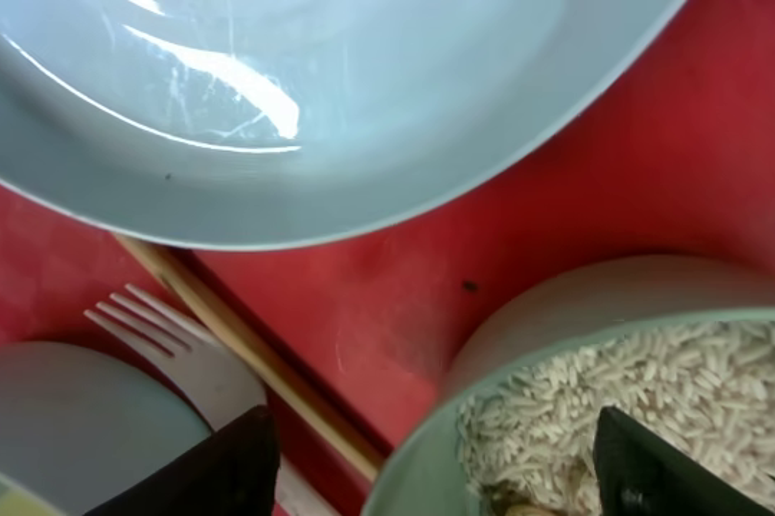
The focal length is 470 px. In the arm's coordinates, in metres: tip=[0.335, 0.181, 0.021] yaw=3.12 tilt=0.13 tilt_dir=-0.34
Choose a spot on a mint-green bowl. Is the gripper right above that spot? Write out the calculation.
Mint-green bowl: at (556, 323)
Going straight down, the gripper lands at: (448, 355)
Gap right in the image ≈ 0.021 m
Gap up in the image ≈ 0.026 m
Image right, in the arm's axes = (cos(yaw), sin(yaw)) = (cos(3.12), sin(3.12)) = (-1.000, 0.022)
Image up, in the arm's axes = (-sin(yaw), cos(yaw)) = (-0.022, -1.000)
Move = gap right × image right + gap up × image up = 0.021 × (-1.000, 0.022) + 0.026 × (-0.022, -1.000) = (-0.022, -0.026) m
Goal = tip + move = (0.335, 0.181) + (-0.022, -0.026) = (0.313, 0.155) m
Distance to move = √((-0.022)² + (-0.026)²) = 0.034 m
Lined up (within 0.02 m)? 0.034 ≥ 0.02, so no
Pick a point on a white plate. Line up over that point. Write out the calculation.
White plate: at (270, 101)
Going straight down, the gripper lands at: (448, 355)
Gap right in the image ≈ -0.037 m
Gap up in the image ≈ 0.061 m
Image right, in the arm's axes = (cos(yaw), sin(yaw)) = (cos(3.12), sin(3.12)) = (-1.000, 0.022)
Image up, in the arm's axes = (-sin(yaw), cos(yaw)) = (-0.022, -1.000)
Move = gap right × image right + gap up × image up = -0.037 × (-1.000, 0.022) + 0.061 × (-0.022, -1.000) = (0.036, -0.062) m
Goal = tip + move = (0.335, 0.181) + (0.036, -0.062) = (0.371, 0.119) m
Distance to move = √(0.036² + (-0.062)²) = 0.072 m
Lined up before moving (within 0.02 m)? 0.072 ≥ 0.02, so no
